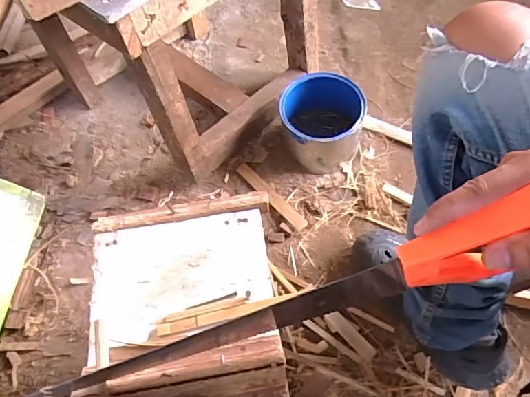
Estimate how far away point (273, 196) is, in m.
0.774
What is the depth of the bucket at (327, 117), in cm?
78.5
